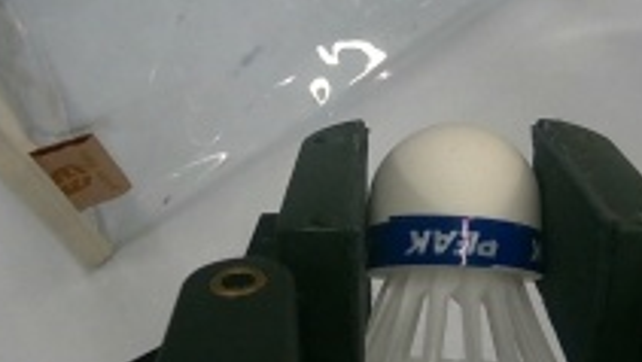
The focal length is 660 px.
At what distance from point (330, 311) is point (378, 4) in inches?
7.73

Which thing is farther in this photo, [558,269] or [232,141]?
[232,141]

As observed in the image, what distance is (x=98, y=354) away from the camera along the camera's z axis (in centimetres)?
22.7

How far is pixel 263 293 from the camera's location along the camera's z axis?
0.073 m

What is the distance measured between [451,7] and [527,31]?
3.1 cm

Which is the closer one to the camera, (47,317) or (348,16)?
(47,317)

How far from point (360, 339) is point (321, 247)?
0.013 meters

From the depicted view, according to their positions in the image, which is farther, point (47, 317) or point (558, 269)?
point (47, 317)

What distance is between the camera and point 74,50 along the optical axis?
0.280 meters

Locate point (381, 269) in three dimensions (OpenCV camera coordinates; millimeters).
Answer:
(9, 13, 96)

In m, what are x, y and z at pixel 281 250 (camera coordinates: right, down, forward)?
(-0.004, 0.008, 0.080)

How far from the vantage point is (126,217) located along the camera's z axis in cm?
24.4

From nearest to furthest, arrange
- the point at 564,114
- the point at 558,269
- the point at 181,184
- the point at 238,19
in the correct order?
1. the point at 558,269
2. the point at 564,114
3. the point at 181,184
4. the point at 238,19

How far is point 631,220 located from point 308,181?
0.137ft

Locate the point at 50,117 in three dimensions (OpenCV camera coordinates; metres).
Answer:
(-0.103, -0.024, 0.269)

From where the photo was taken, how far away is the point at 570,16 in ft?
0.774

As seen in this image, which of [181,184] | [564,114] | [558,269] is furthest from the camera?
[181,184]

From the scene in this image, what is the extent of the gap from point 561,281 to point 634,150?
0.145 metres

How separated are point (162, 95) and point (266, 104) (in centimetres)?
4.1

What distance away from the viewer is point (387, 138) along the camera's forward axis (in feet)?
0.768

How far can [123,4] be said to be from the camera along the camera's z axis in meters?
0.283

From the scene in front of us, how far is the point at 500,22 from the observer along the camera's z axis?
0.242m

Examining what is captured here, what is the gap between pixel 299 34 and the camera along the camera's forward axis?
0.258 m
